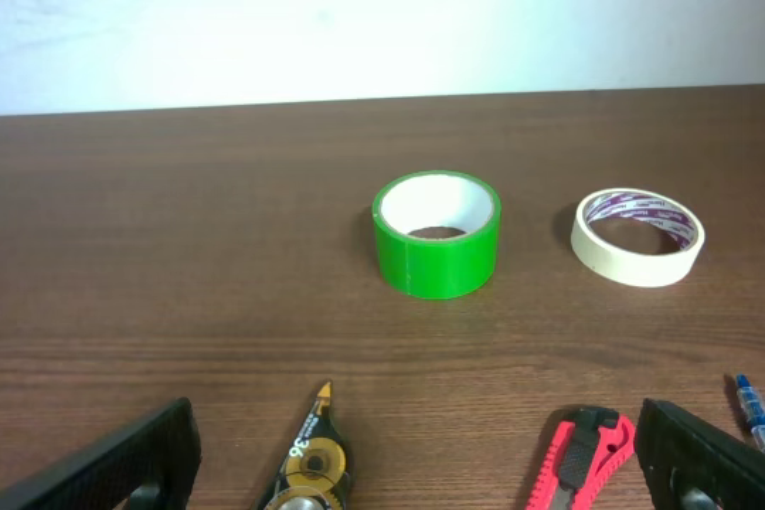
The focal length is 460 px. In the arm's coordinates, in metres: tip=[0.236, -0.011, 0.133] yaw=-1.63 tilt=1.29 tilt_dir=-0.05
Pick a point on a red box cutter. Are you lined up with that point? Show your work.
Red box cutter: pixel (578, 461)
Where the gripper would land if lowered vertically: below the picture
Gap right in the picture ≈ 0.073 m
Gap up in the picture ≈ 0.054 m
Picture right, in the arm's axes = (cos(yaw), sin(yaw)) = (cos(-1.63), sin(-1.63)) = (-0.059, -0.998)
Picture up, in the arm's axes = (-sin(yaw), cos(yaw)) = (0.998, -0.059)
Move = gap right · picture right + gap up · picture up = 0.073 · (-0.059, -0.998) + 0.054 · (0.998, -0.059) = (0.050, -0.076) m
Target = tip + move = (0.236, -0.011) + (0.050, -0.076) = (0.286, -0.087) m
Length of the move = √(0.050² + (-0.076)²) = 0.091 m
Lined up (within 0.02 m)? 0.091 ≥ 0.02, so no
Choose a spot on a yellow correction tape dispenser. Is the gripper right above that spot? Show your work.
Yellow correction tape dispenser: pixel (312, 461)
Where the gripper would land if lowered vertically: below the picture
Gap right in the picture ≈ -0.057 m
Gap up in the picture ≈ 0.055 m
Picture right, in the arm's axes = (cos(yaw), sin(yaw)) = (cos(-1.63), sin(-1.63)) = (-0.059, -0.998)
Picture up, in the arm's axes = (-sin(yaw), cos(yaw)) = (0.998, -0.059)
Move = gap right · picture right + gap up · picture up = -0.057 · (-0.059, -0.998) + 0.055 · (0.998, -0.059) = (0.058, 0.054) m
Target = tip + move = (0.236, -0.011) + (0.058, 0.054) = (0.294, 0.043) m
Length of the move = √(0.058² + 0.054²) = 0.079 m
Lined up (within 0.02 m)? 0.079 ≥ 0.02, so no
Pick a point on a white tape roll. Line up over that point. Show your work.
White tape roll: pixel (638, 237)
Where the gripper would land if lowered vertically: below the picture
Gap right in the picture ≈ 0.167 m
Gap up in the picture ≈ 0.237 m
Picture right, in the arm's axes = (cos(yaw), sin(yaw)) = (cos(-1.63), sin(-1.63)) = (-0.059, -0.998)
Picture up, in the arm's axes = (-sin(yaw), cos(yaw)) = (0.998, -0.059)
Move = gap right · picture right + gap up · picture up = 0.167 · (-0.059, -0.998) + 0.237 · (0.998, -0.059) = (0.227, -0.181) m
Target = tip + move = (0.236, -0.011) + (0.227, -0.181) = (0.463, -0.192) m
Length of the move = √(0.227² + (-0.181)²) = 0.290 m
Lined up before moving (within 0.02 m)? 0.290 ≥ 0.02, so no
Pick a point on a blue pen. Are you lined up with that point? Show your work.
Blue pen: pixel (762, 424)
Where the gripper would land if lowered vertically: below the picture
Gap right in the picture ≈ 0.173 m
Gap up in the picture ≈ 0.073 m
Picture right, in the arm's axes = (cos(yaw), sin(yaw)) = (cos(-1.63), sin(-1.63)) = (-0.059, -0.998)
Picture up, in the arm's axes = (-sin(yaw), cos(yaw)) = (0.998, -0.059)
Move = gap right · picture right + gap up · picture up = 0.173 · (-0.059, -0.998) + 0.073 · (0.998, -0.059) = (0.063, -0.177) m
Target = tip + move = (0.236, -0.011) + (0.063, -0.177) = (0.299, -0.188) m
Length of the move = √(0.063² + (-0.177)²) = 0.188 m
Lined up (within 0.02 m)? 0.188 ≥ 0.02, so no
